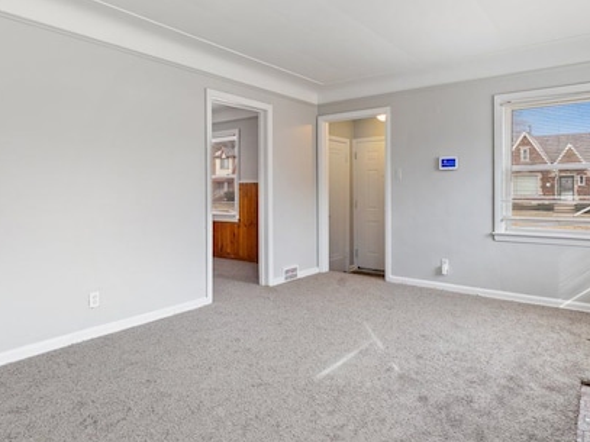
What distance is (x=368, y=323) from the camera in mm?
3706

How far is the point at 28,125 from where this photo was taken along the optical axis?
118 inches

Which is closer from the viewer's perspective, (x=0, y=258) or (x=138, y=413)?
(x=138, y=413)

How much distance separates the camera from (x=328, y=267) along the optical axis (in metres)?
5.96

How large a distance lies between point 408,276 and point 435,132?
1715 millimetres

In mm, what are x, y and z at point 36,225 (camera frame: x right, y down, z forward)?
(-1808, 20, 3091)

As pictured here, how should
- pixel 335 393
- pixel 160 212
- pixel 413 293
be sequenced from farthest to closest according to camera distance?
pixel 413 293 > pixel 160 212 > pixel 335 393

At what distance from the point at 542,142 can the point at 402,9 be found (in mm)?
2163

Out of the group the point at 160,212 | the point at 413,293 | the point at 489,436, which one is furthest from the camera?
the point at 413,293

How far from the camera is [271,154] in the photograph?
503cm

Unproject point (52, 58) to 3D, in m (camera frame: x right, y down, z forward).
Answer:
(-1.75, -1.18, 3.09)

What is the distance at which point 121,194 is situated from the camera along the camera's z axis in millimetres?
3576

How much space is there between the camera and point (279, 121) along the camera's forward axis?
5124 mm

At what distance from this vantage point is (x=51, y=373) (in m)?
2.83

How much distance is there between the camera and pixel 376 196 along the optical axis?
6409 mm

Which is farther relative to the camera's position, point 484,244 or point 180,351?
point 484,244

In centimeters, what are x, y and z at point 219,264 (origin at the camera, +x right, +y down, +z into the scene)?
(-114, 65, 665)

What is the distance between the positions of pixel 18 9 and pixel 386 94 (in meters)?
3.72

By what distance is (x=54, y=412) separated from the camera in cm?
236

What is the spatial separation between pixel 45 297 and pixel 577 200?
4.64 meters

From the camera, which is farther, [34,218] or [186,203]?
[186,203]

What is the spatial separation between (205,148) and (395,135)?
227 cm

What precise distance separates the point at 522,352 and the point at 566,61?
9.10 feet
